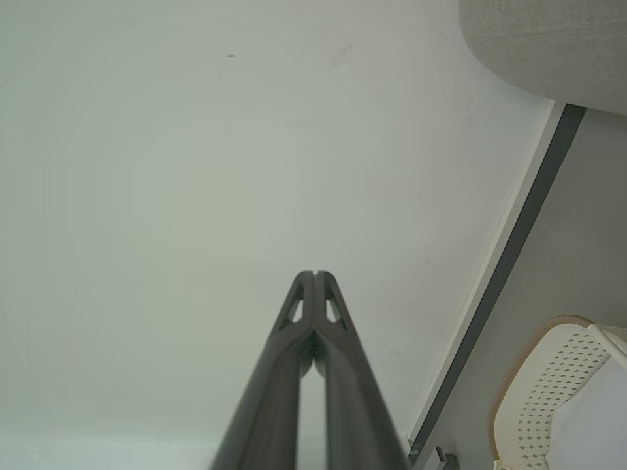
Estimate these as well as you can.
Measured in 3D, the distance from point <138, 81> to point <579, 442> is 0.85 metres.
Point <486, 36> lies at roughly 0.31 metres from the camera.
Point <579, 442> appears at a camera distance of 0.42 metres.
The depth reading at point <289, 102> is 0.52 metres.
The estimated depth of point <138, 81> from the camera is 0.49 metres.
